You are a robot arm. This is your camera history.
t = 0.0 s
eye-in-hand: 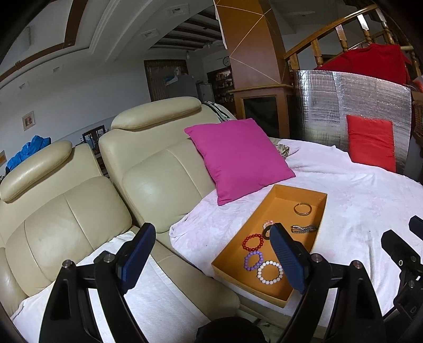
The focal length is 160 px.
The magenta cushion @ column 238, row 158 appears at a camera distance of 0.64 metres.
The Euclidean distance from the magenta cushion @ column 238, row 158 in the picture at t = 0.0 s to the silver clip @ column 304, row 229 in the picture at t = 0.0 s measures 0.37 metres.
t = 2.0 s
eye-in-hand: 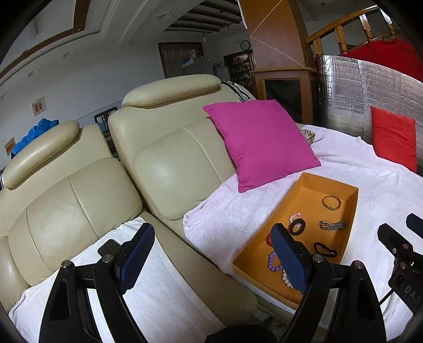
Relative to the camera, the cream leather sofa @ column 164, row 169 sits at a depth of 0.53 metres.
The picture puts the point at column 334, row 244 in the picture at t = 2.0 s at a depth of 0.29 metres.
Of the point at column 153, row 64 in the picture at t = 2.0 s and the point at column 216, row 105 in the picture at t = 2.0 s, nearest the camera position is the point at column 216, row 105 in the picture at t = 2.0 s.
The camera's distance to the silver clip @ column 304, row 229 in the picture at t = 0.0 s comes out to 0.40 metres.
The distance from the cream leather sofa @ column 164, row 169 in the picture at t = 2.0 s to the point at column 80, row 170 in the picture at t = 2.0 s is 0.36 metres.
